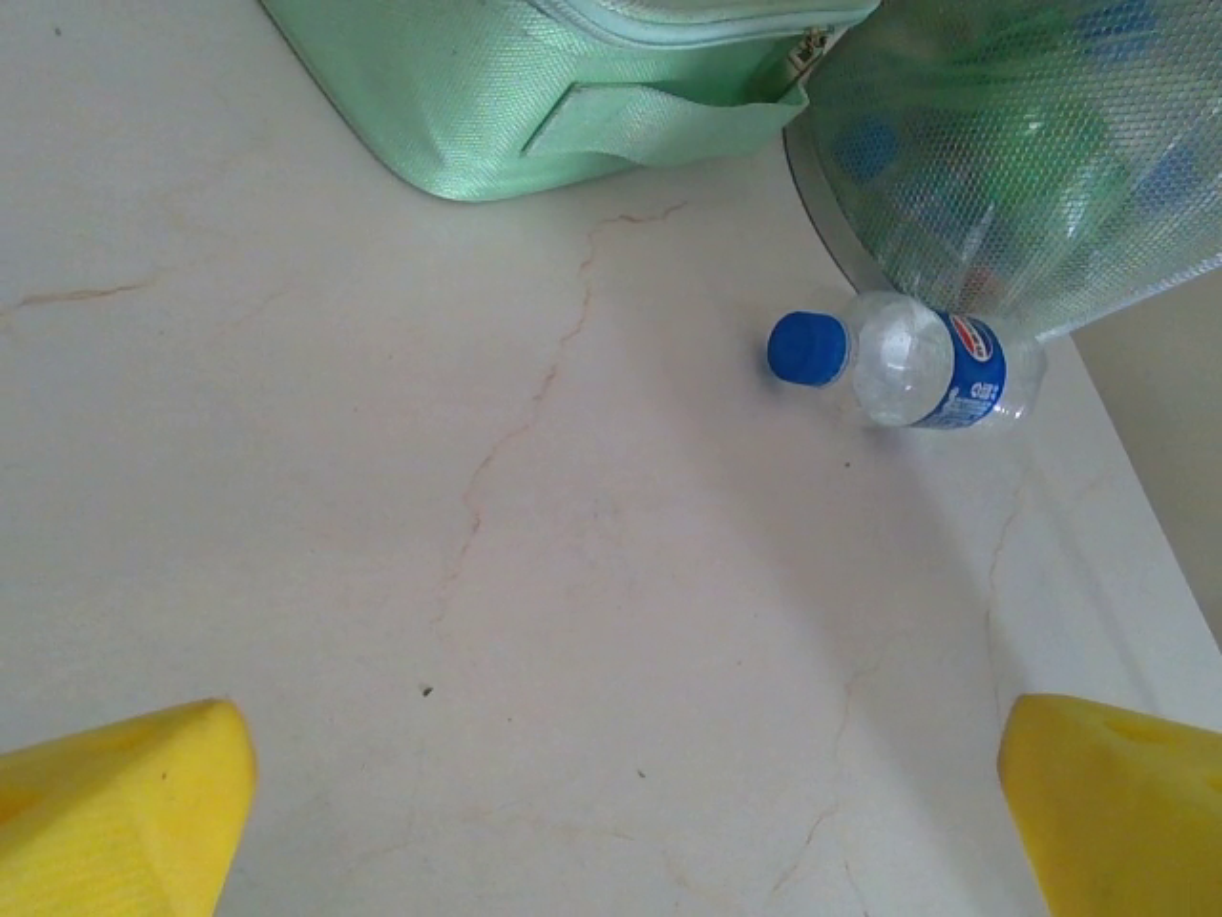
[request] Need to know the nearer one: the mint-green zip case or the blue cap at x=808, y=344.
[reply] The nearer to the camera, of the mint-green zip case and the blue cap at x=808, y=344, is the mint-green zip case.
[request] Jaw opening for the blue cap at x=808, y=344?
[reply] In reality, the blue cap at x=808, y=344 is 33 mm wide.
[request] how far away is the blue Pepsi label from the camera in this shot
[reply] The blue Pepsi label appears at a camera distance of 337 mm.
